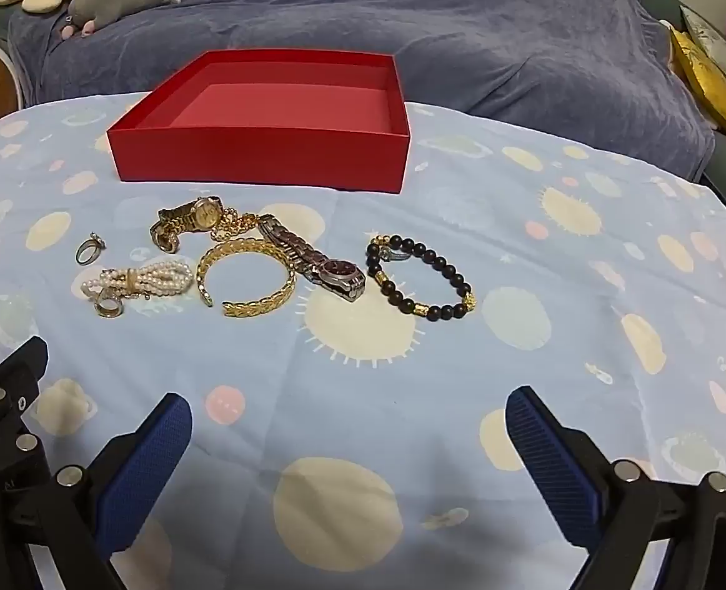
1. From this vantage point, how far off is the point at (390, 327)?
207 millimetres
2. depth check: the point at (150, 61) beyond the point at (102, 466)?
yes
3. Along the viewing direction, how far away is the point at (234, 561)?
120 millimetres
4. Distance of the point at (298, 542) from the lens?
129 millimetres
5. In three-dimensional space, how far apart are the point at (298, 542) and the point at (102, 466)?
94 millimetres
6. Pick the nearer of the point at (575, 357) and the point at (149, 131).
the point at (575, 357)
